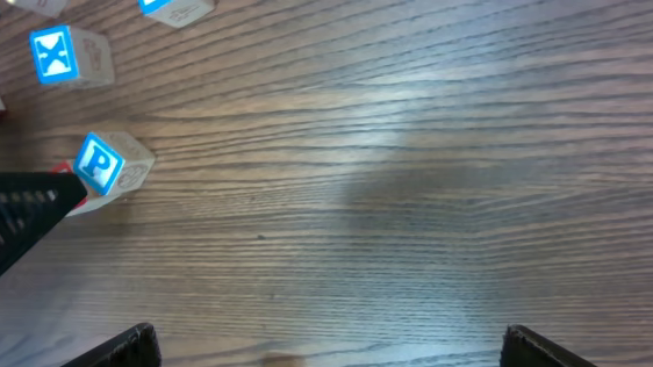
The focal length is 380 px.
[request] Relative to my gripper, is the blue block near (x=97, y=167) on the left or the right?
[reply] left
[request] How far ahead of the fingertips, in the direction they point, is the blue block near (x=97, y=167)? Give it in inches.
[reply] 5.8 inches
